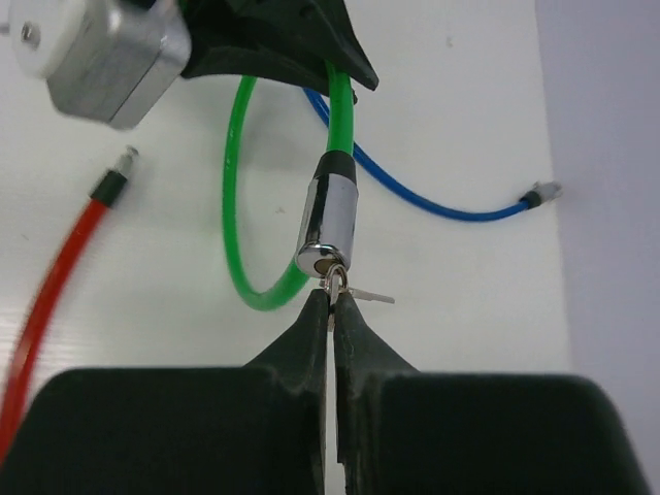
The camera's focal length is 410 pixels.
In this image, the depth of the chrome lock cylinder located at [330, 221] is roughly 0.156 meters.
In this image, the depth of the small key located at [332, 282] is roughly 0.148 meters.
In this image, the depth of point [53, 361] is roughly 0.271 meters.
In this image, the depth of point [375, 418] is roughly 0.036 meters.
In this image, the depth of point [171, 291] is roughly 0.316 meters.
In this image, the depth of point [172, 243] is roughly 0.323 meters.
